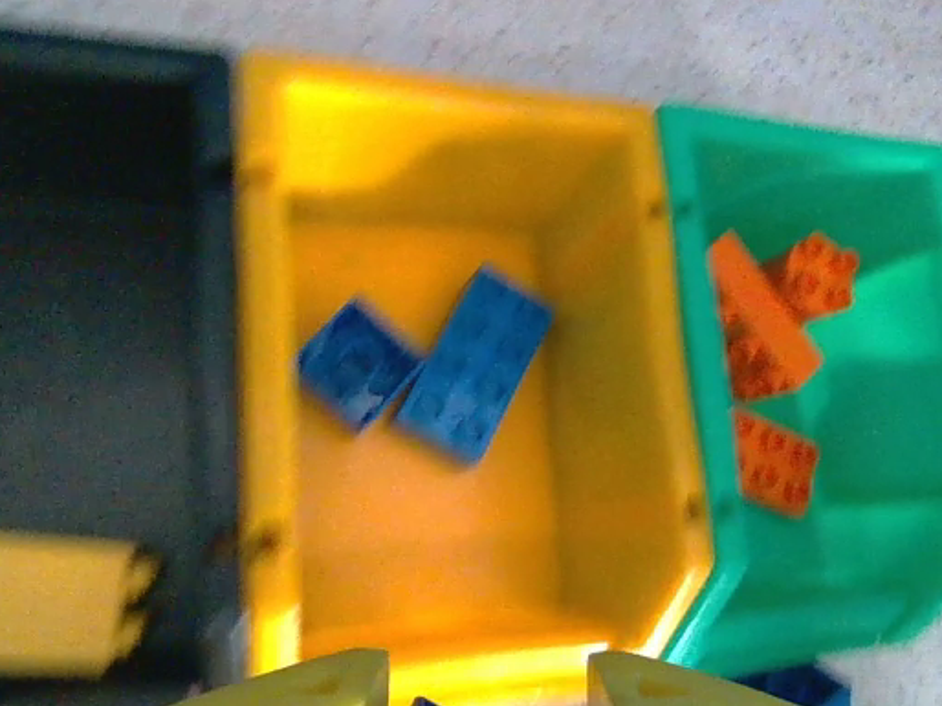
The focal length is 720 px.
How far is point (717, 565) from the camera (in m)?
0.195
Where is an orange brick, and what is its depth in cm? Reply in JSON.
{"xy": [777, 457], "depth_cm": 28.9}
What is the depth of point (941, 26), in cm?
38.2
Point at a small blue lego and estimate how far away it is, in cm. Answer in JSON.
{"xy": [492, 336], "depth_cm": 24.7}
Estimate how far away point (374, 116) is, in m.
0.196
